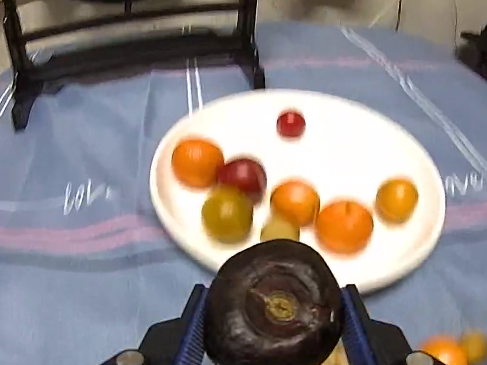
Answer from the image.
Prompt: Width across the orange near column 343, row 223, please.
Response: 43 mm

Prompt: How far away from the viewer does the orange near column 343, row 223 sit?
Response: 255 mm

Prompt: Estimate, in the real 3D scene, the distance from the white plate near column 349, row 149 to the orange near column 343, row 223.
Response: 139 mm

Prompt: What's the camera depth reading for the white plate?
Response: 372 mm

